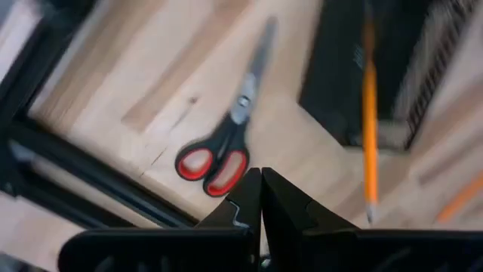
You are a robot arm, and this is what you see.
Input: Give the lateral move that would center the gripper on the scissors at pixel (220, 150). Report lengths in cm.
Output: 3.4 centimeters left
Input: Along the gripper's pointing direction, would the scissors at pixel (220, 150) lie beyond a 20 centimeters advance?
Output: No
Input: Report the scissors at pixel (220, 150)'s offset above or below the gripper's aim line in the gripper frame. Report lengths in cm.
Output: 4.6 centimeters down
